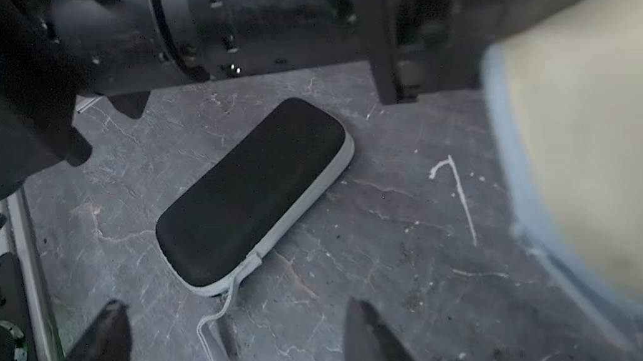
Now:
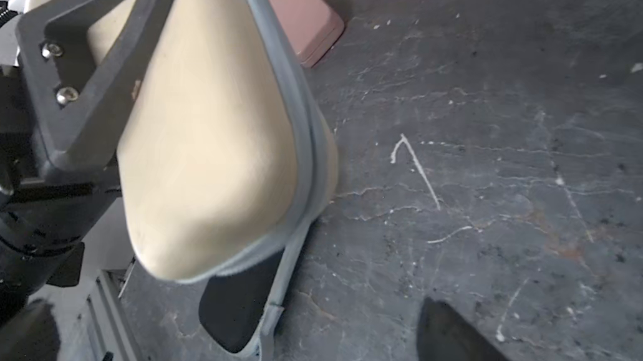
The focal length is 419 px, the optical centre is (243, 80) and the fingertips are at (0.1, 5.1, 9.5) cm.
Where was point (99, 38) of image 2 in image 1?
out of view
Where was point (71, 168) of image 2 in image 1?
[516, 0]
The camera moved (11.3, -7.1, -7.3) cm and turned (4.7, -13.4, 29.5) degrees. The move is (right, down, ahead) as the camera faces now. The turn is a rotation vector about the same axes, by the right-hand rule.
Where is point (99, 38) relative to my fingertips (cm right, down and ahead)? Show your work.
Match in image 1: out of view, so can't triangulate
Depth ≈ 15.4 cm
Right of the camera = (x − centre x) × depth / focal length = (99 − 243) × 15.4 / 419 = -5.3 cm
Down from the camera = (y − centre y) × depth / focal length = (38 − 80) × 15.4 / 419 = -1.5 cm
Offset = (right, down, depth) − fingertips = (-5.3, -1.5, 15.4) − (0.1, 5.1, 9.5) = (-5.4, -6.6, 5.9) cm
Is that point where the fingertips would close? no
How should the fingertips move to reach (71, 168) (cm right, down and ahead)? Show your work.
Match in image 1: (516, 0)
Lens distortion: small
With the camera's turn undone = (516, 0) rotated by (-4.7, 13.4, -29.5) degrees = (582, -148)
Parallax in x = 582 − 71 = 511 px
Pixels from centre = 582 − 243 = 339 px
Depth = (focal length × move right − pixels from centre × move ahead) / parallax = (419 × 11.3 − 339 × (-7.3)) / 511 = (4734.7 − (-2474.7)) / 511 = 7209.4 / 511 = 14.1 cm
Right of the camera ≈ -5.8 cm
Down from the camera ≈ 2.8 cm
Offset = (right, down, depth) − fingertips = (-5.8, 2.8, 14.1) − (0.1, 5.1, 9.5) = (-5.9, -2.3, 4.6) cm
Is that point where the fingertips would close? no
